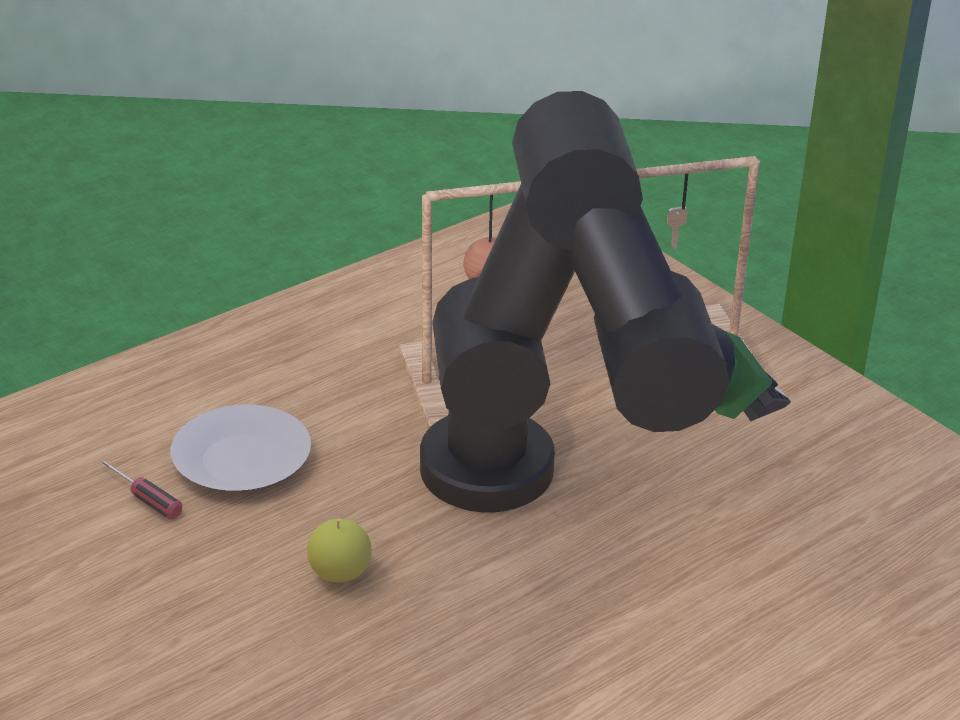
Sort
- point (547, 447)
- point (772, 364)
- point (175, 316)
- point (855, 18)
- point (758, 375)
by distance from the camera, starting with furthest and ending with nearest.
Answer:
point (175, 316) > point (855, 18) > point (772, 364) > point (547, 447) > point (758, 375)

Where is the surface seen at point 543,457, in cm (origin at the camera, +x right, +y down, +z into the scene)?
(6.7, 10.2, 180.7)

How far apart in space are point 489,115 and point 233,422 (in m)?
2.634

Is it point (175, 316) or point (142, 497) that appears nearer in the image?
point (142, 497)

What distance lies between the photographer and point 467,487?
176.8 centimetres

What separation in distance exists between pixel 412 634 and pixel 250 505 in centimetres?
25.5

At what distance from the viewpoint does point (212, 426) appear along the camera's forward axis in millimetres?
1876

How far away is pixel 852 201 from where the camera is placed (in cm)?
294.2

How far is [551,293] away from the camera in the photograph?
1.673 metres

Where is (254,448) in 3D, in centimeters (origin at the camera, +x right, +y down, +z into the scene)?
(-24.3, 9.5, 186.0)

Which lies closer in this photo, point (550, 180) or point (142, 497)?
point (550, 180)

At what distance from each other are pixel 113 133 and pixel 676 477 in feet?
9.131

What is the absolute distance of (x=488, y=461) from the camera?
1.781m

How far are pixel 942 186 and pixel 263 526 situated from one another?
9.181ft

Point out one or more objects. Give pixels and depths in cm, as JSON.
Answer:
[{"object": "key", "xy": [675, 222], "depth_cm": 191.3}, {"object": "plate", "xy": [240, 447], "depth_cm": 186.1}]

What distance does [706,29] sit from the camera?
13.963 ft

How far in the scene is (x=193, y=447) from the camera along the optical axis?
184.9cm

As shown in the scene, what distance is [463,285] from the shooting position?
176.4cm
